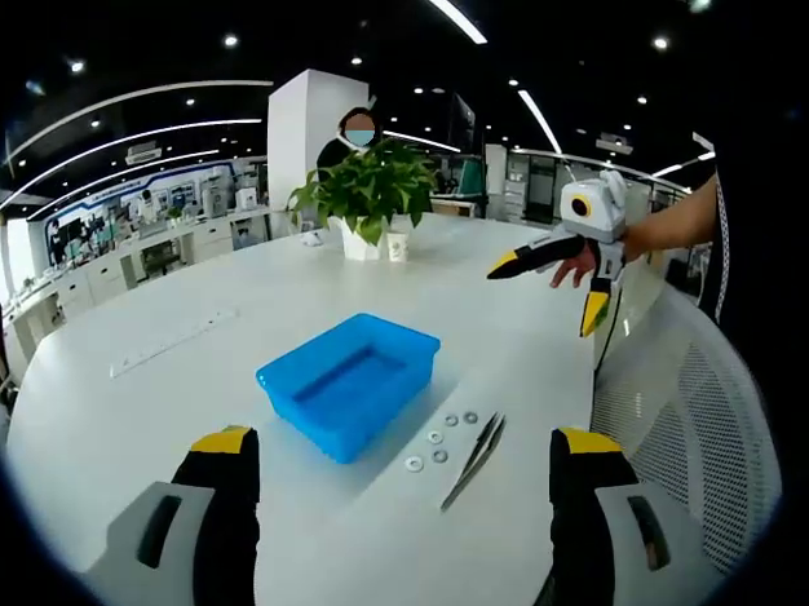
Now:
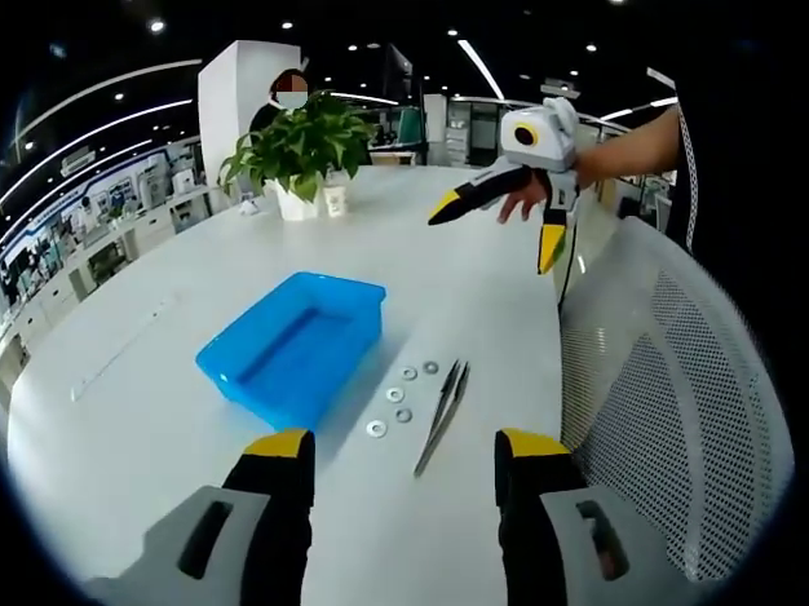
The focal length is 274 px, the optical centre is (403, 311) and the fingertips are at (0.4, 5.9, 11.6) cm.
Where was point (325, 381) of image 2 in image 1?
[375, 416]
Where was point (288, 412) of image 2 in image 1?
[335, 437]
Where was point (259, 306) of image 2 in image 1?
[321, 338]
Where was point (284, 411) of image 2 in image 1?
[332, 435]
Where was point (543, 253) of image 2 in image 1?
[586, 318]
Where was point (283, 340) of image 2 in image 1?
[339, 371]
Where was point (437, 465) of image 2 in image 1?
[463, 503]
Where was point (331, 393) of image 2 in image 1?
[378, 427]
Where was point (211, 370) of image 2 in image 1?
[269, 386]
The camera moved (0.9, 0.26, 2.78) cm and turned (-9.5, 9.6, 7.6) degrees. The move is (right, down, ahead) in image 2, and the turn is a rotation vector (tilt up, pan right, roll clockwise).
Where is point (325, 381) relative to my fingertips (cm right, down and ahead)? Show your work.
In image 1: (375, 416)
Lens distortion: too large to triangulate
Depth ~ 20.6 cm
Right of the camera ~ -6.2 cm
Down from the camera ~ 5.6 cm
From the fingertips = (right, down, depth) - fingertips = (-6.2, 5.6, 20.6) - (0.4, 5.9, 11.6) = (-6.6, -0.3, 9.0) cm
Between the fingers? no
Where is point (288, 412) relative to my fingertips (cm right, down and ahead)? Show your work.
In image 1: (335, 437)
Lens distortion: too large to triangulate
Depth ~ 16.4 cm
Right of the camera ~ -7.7 cm
Down from the camera ~ 6.9 cm
From the fingertips = (right, down, depth) - fingertips = (-7.7, 6.9, 16.4) - (0.4, 5.9, 11.6) = (-8.1, 1.0, 4.8) cm
Between the fingers? no
